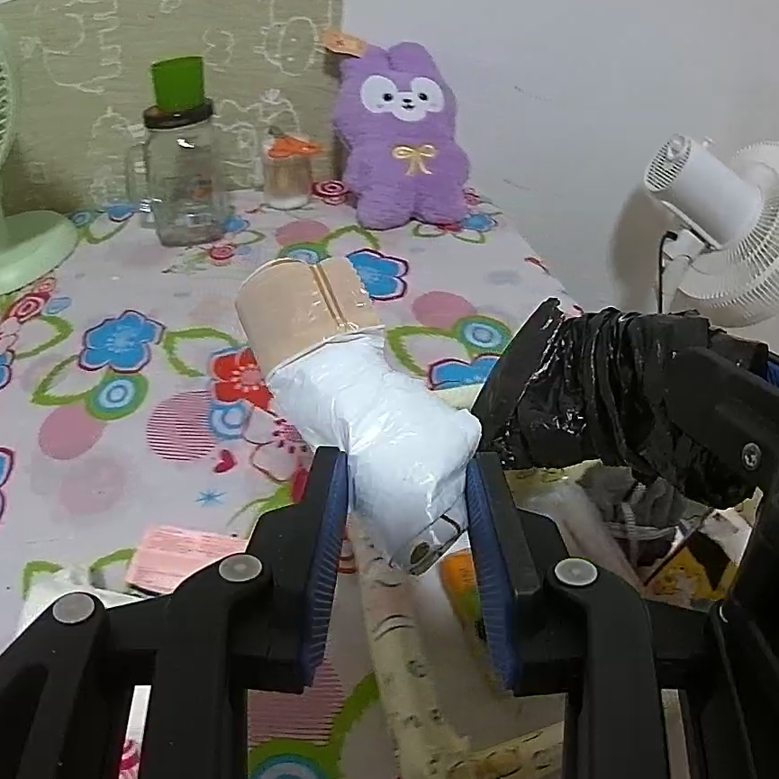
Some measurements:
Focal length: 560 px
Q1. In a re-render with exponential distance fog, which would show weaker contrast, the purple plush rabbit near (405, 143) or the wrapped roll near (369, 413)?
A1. the purple plush rabbit

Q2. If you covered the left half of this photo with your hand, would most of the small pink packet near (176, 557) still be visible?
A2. no

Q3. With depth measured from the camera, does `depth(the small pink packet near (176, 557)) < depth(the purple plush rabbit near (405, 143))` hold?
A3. yes

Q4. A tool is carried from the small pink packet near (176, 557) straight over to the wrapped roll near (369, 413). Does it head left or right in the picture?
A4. right

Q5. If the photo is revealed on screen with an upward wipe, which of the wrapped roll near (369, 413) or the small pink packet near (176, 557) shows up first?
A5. the small pink packet

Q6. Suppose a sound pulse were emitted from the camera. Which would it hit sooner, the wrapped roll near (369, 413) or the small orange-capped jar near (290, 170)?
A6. the wrapped roll

